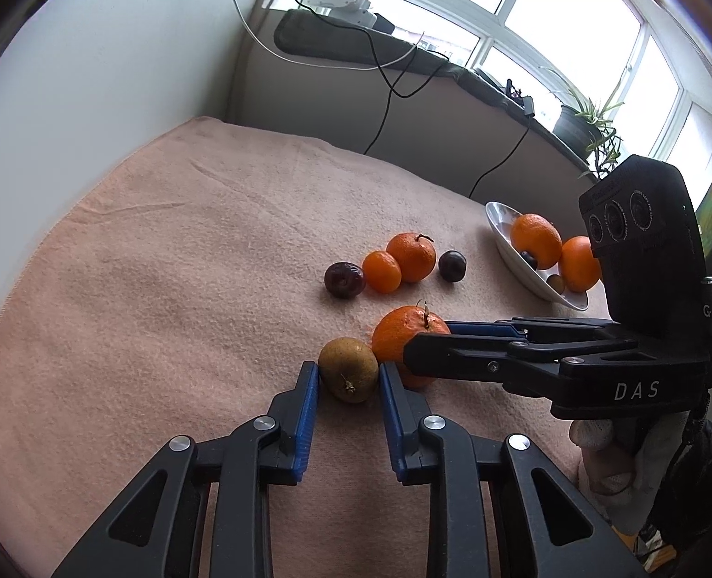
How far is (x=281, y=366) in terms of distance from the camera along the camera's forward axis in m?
0.125

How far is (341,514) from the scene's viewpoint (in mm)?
86

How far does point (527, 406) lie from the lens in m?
0.159

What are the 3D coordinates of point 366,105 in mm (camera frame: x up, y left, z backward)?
(314, -19, -412)

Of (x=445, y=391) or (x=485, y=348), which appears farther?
(x=445, y=391)

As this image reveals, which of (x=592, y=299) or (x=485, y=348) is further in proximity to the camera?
(x=592, y=299)

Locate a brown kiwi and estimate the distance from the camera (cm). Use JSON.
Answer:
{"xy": [349, 369], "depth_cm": 11.4}

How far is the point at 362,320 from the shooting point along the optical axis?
162 mm

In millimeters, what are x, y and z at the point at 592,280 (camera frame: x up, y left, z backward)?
(13, -287, -255)

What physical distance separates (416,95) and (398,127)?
0.229ft

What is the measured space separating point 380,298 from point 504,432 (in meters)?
0.117

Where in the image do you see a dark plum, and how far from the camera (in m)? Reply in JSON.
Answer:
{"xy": [344, 280], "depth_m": 0.161}

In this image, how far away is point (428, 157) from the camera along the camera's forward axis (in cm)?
48.4

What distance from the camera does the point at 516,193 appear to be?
538mm

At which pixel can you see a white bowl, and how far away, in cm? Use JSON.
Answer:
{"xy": [507, 249], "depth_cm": 25.7}

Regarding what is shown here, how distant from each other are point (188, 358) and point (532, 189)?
0.690 metres

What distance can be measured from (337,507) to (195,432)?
0.064 metres

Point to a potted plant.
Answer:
[585,120]

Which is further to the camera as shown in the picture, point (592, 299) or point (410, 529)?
point (592, 299)

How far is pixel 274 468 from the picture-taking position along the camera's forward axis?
2.51 inches

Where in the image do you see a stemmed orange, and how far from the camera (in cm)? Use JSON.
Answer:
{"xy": [403, 334], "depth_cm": 12.6}

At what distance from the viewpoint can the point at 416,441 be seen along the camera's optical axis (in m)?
0.073
